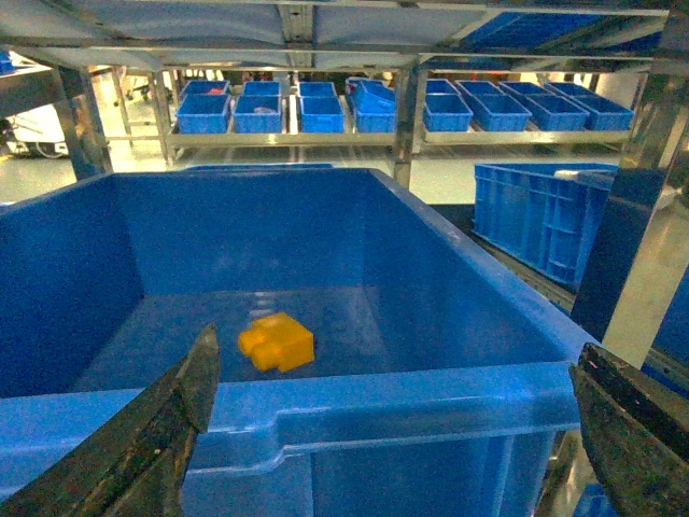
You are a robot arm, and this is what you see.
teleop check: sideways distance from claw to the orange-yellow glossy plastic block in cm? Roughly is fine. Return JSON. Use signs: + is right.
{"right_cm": -8}

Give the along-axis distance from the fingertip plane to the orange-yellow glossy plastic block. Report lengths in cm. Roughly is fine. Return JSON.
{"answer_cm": 25}

